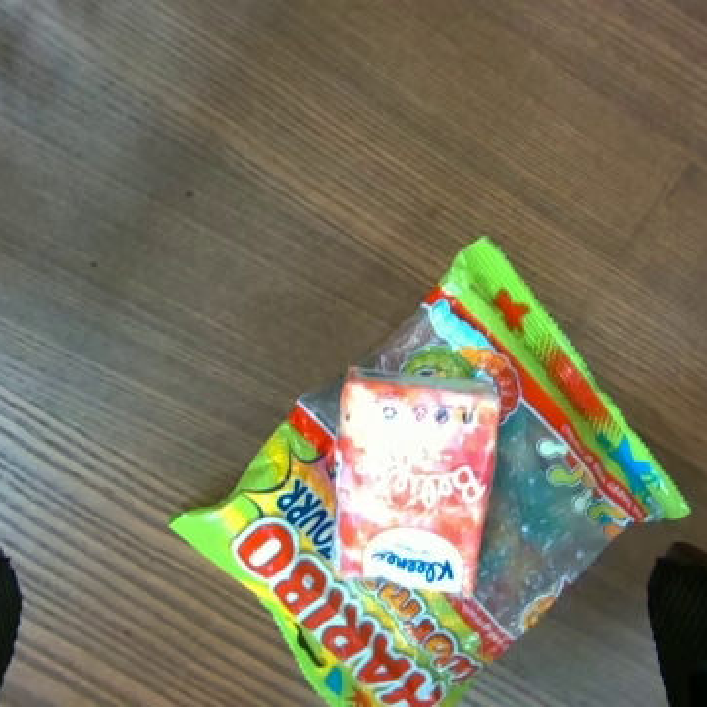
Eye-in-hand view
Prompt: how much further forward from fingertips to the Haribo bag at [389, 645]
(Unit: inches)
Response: In the gripper's forward direction, the gap from the tips to the Haribo bag at [389, 645] measures 4.0 inches.

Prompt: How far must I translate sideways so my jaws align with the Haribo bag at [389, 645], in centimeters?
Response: I need to move sideways to line up with the Haribo bag at [389, 645], and the move is 2.1 centimeters to the right.

